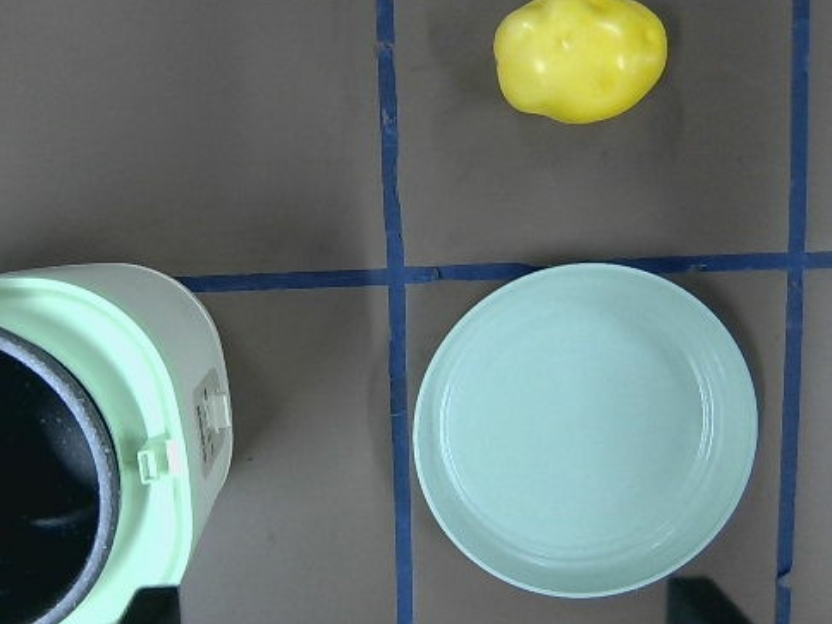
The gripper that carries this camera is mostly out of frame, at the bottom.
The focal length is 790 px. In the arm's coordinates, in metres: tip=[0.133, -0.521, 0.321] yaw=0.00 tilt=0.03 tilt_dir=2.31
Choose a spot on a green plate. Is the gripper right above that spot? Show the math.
Green plate: at (587, 420)
Going straight down, the gripper lands at: (393, 367)
Gap right in the picture ≈ 0.118 m
Gap up in the picture ≈ -0.033 m
Picture right, in the arm's axes = (cos(yaw), sin(yaw)) = (cos(0.00), sin(0.00)) = (1.000, 0.000)
Picture up, in the arm's axes = (-sin(yaw), cos(yaw)) = (0.000, 1.000)
Move = gap right × picture right + gap up × picture up = 0.118 × (1.000, 0.000) + (-0.033) × (0.000, 1.000) = (0.118, -0.033) m
Target = tip + move = (0.133, -0.521) + (0.118, -0.033) = (0.251, -0.554) m
Length of the move = √(0.118² + (-0.033)²) = 0.123 m
Lined up (within 0.02 m)? 0.123 ≥ 0.02, so no
